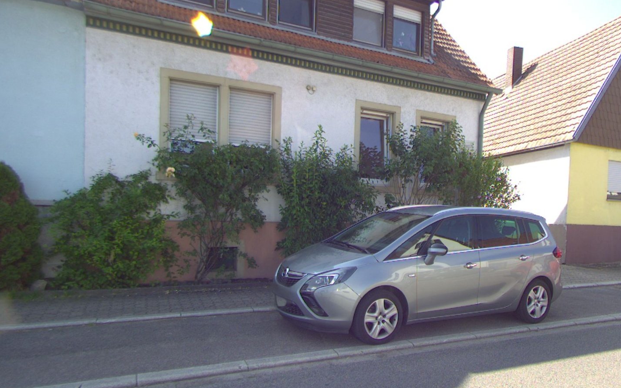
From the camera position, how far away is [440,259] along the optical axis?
5.35m

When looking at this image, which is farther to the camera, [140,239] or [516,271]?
[140,239]

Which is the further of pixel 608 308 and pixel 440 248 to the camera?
pixel 608 308

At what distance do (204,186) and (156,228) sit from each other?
3.51 ft

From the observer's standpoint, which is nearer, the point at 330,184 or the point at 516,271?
the point at 516,271

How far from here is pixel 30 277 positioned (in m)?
7.17

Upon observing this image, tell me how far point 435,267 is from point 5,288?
6180mm

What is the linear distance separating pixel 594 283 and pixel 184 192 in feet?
29.6

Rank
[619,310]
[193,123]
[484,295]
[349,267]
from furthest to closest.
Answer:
[193,123] > [619,310] > [484,295] > [349,267]

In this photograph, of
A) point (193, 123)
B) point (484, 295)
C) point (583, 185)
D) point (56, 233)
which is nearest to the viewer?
point (484, 295)

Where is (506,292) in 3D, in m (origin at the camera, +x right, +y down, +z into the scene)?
(2.78, 1.33, 5.80)

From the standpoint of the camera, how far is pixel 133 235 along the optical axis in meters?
7.65

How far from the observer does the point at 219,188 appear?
8.03 m

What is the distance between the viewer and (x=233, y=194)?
330 inches

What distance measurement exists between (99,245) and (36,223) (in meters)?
1.00

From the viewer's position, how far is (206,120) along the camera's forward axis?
8647mm

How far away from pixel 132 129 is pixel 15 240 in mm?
2487

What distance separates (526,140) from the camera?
13917 millimetres

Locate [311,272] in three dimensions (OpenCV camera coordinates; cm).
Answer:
(2, 89, 502)

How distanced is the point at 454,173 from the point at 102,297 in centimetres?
785

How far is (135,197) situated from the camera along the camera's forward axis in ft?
25.1

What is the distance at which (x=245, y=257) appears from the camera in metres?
8.56

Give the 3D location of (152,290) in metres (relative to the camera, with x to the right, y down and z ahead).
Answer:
(-2.58, 1.54, 7.29)
